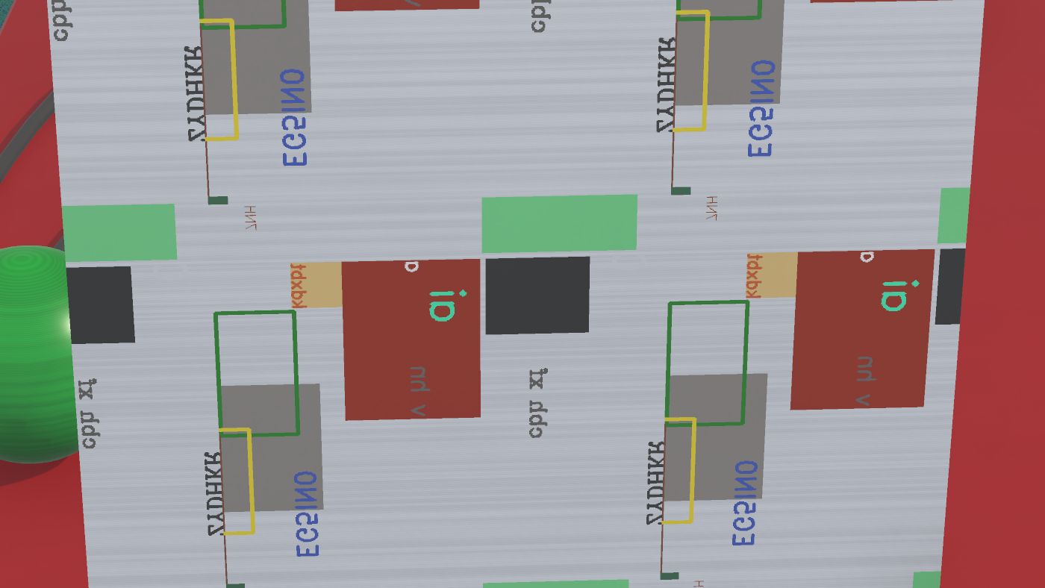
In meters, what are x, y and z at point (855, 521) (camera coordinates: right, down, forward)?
(0.078, 0.053, 0.787)

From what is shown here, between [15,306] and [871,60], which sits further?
[15,306]

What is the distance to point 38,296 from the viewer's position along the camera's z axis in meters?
1.002

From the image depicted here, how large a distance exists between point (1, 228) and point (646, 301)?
0.468 meters

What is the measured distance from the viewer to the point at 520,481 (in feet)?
2.550

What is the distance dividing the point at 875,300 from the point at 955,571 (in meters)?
0.246

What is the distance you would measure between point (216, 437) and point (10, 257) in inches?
10.41

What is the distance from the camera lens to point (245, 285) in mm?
749

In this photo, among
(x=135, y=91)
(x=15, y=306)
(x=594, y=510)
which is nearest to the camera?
(x=135, y=91)

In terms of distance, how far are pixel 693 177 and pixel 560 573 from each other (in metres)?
0.108

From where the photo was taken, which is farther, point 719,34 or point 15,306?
point 15,306

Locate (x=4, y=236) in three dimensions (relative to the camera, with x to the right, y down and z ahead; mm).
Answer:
(-180, -20, 1168)

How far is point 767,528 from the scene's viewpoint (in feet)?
2.582

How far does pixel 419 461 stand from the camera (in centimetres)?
77.3

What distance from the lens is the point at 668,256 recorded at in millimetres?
750

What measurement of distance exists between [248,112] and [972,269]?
18.63 inches

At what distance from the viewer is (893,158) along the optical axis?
2.433 ft

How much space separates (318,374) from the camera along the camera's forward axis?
761mm

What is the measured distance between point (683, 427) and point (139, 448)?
12.5cm

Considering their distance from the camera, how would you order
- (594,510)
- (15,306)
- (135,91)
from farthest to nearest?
(15,306)
(594,510)
(135,91)

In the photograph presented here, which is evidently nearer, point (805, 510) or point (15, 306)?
point (805, 510)

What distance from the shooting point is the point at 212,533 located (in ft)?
2.558

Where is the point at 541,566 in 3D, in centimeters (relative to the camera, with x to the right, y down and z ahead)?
(0.4, 6.4, 78.9)
